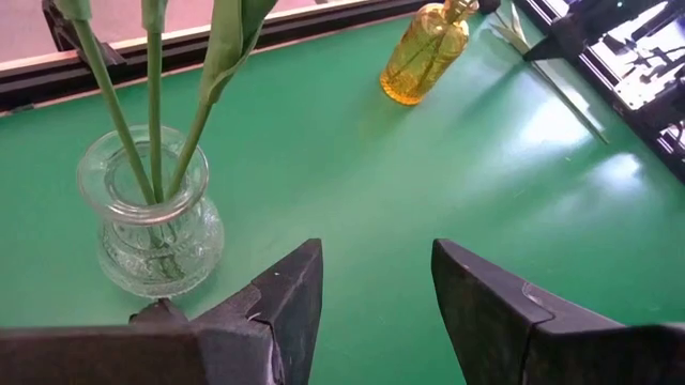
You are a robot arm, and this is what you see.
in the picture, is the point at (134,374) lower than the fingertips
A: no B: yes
B
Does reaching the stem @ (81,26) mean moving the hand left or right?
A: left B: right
A
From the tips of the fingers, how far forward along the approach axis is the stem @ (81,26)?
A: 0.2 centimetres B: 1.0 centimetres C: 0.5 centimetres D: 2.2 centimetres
D
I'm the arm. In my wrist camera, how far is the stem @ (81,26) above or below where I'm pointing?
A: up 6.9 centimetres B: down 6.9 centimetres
A
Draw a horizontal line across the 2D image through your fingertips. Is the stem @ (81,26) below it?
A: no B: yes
A
